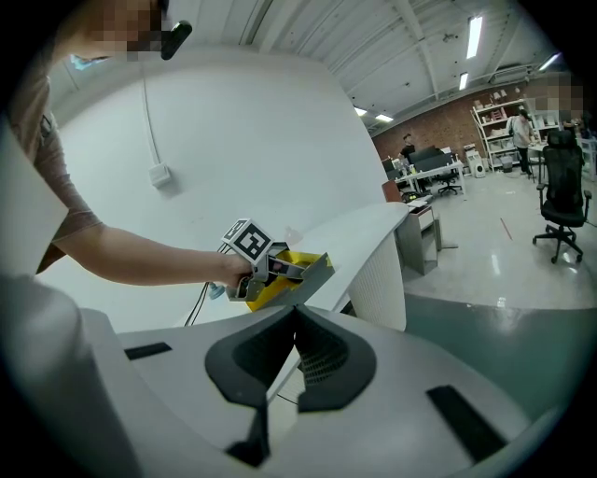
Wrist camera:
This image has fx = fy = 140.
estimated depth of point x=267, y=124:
743 mm
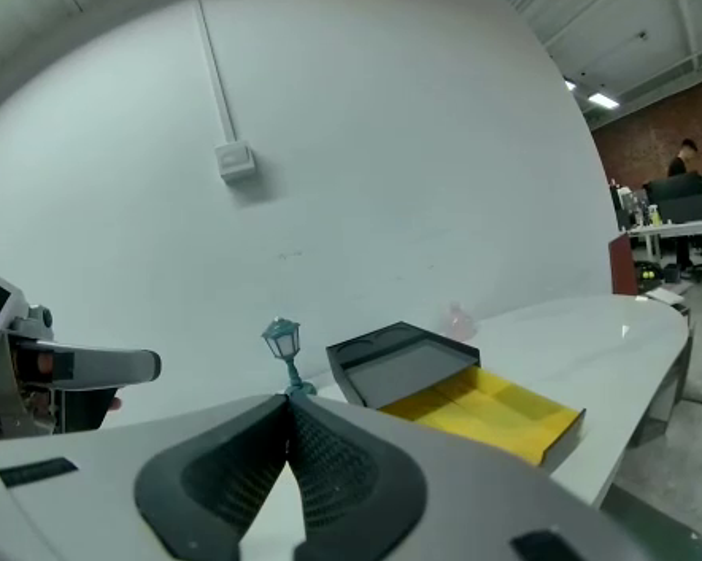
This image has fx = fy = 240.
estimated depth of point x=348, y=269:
616 mm
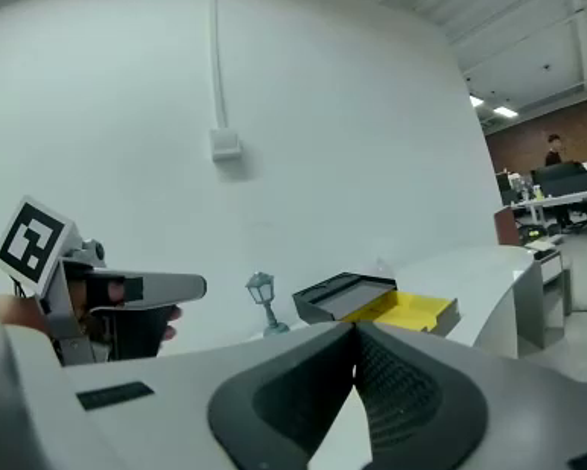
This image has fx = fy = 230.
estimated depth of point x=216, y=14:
723 mm
